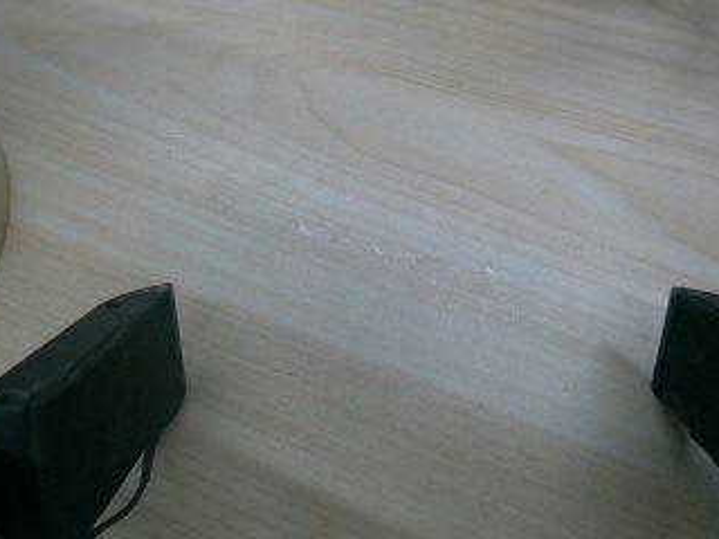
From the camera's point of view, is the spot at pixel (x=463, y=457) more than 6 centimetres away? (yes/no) yes
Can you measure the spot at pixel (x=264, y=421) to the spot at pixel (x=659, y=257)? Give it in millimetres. approximately 94 millimetres
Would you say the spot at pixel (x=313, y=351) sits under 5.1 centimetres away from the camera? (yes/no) no
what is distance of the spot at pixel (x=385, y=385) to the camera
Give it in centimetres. approximately 9.9 centimetres
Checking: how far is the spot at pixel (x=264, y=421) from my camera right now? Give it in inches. approximately 3.8 inches
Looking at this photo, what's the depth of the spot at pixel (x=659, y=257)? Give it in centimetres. approximately 10.9 centimetres
